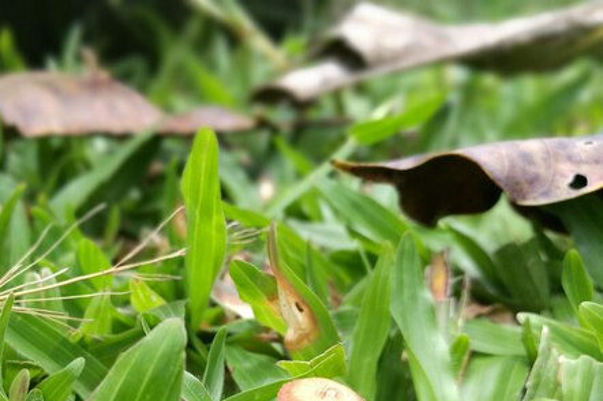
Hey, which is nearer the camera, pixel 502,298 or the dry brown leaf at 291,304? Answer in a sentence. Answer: Of pixel 502,298 and the dry brown leaf at 291,304, the one in front from the camera's view is the dry brown leaf at 291,304.
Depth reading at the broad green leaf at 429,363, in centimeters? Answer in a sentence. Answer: The picture puts the broad green leaf at 429,363 at a depth of 22.7 cm.
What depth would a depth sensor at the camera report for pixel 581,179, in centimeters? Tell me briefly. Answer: The camera's distance to pixel 581,179 comes out to 24.7 cm.
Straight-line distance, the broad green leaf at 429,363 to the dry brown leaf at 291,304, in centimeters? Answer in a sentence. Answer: The 3D distance between the broad green leaf at 429,363 and the dry brown leaf at 291,304 comes to 2.6 cm.
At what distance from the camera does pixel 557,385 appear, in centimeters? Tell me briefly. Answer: Pixel 557,385 is at a depth of 22.5 cm.
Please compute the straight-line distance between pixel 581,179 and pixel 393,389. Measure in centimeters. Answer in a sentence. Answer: The direct distance between pixel 581,179 and pixel 393,389 works out to 5.7 cm.
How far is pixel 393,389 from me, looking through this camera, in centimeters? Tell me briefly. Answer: Along the camera's viewing axis, pixel 393,389 is 23.1 cm out.
